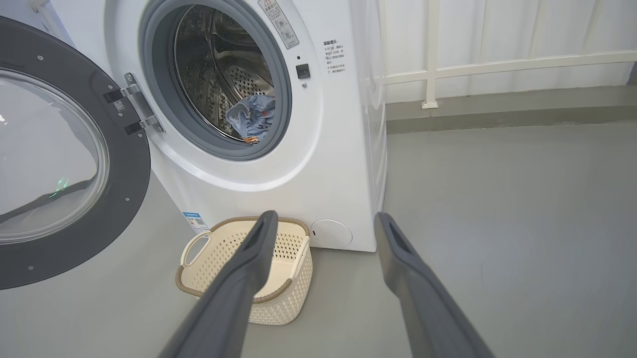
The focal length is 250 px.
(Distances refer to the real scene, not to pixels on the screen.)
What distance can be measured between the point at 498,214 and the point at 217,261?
735 mm

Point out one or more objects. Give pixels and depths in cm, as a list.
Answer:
- white railing (497, 65): 99.0 cm

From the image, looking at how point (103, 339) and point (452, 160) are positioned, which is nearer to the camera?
point (103, 339)

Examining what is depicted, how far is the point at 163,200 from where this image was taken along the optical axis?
1.078m

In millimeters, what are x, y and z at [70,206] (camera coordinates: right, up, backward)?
(-461, -50, -434)

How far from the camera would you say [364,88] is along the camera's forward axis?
0.411 meters

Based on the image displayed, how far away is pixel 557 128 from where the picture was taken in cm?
93.5

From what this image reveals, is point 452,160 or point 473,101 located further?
point 473,101

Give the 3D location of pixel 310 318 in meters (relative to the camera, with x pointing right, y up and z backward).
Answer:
(-0.016, -0.289, -0.500)

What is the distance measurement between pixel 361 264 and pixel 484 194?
1.400 feet

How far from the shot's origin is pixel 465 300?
0.461 meters

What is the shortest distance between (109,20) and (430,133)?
113.6cm

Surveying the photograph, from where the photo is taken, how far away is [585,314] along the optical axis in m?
0.391

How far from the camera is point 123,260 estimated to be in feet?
2.563

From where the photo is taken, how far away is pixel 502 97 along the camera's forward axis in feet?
3.564

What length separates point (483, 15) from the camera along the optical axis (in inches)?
36.33

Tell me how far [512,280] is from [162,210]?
1.174 metres

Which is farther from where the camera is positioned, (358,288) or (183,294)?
(183,294)
